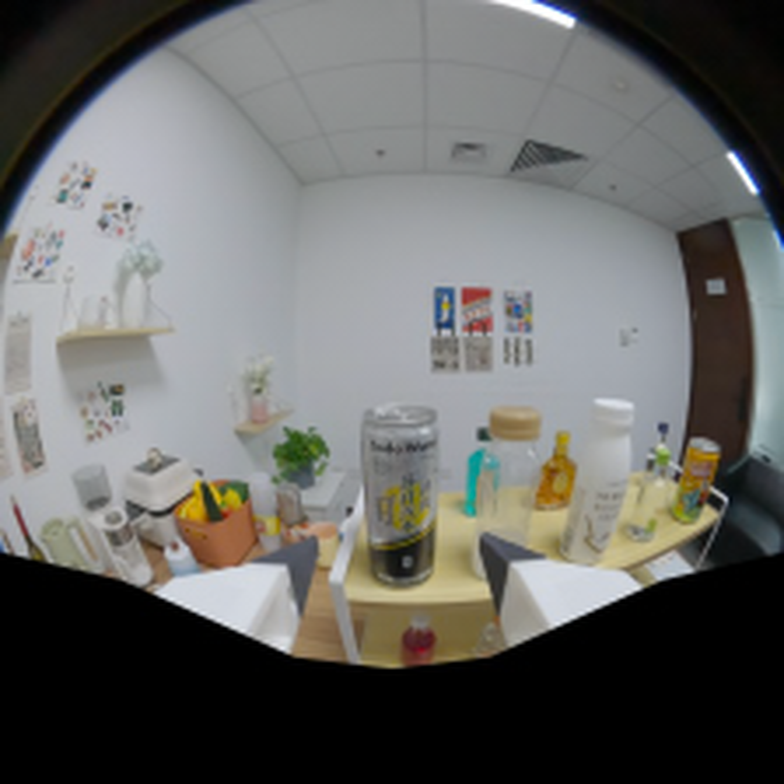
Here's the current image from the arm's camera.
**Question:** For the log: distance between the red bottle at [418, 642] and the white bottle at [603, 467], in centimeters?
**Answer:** 25.2cm

